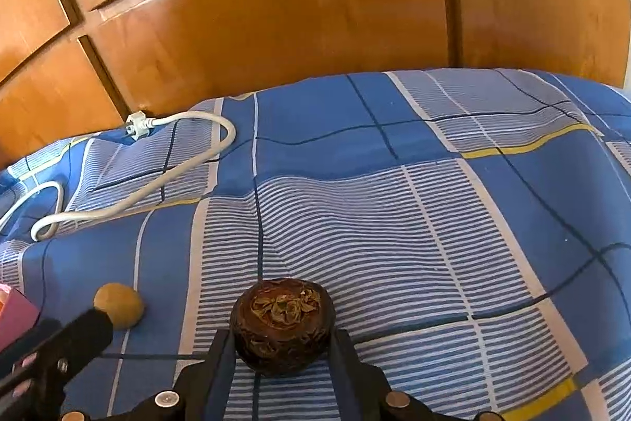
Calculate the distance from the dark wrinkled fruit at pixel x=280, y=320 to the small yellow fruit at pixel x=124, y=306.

around 89 mm

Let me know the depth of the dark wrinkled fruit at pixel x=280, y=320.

around 117 mm

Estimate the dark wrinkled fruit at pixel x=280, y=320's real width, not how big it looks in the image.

around 39 mm

